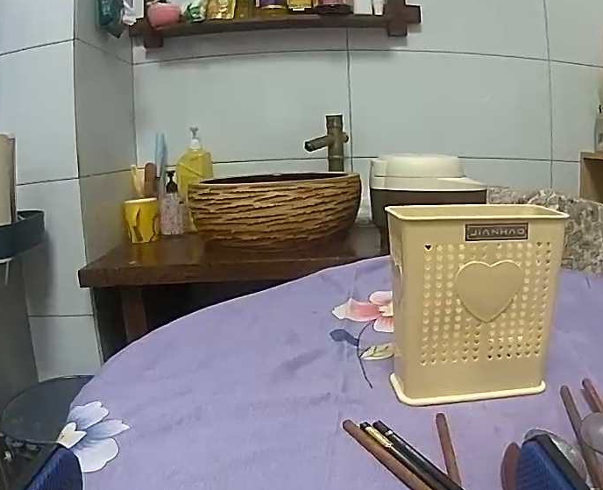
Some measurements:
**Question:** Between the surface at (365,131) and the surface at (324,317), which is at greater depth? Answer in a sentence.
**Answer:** Seen from the camera, of the surface at (365,131) and the surface at (324,317) the further one is the surface at (365,131).

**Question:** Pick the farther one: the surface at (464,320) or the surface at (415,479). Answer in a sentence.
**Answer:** In terms of distance to the camera, between the surface at (464,320) and the surface at (415,479) the larger belongs to the surface at (464,320).

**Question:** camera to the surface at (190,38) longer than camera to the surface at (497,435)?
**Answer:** yes

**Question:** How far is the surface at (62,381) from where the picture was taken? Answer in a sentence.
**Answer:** Measured from the camera, the surface at (62,381) is 1076 mm away.

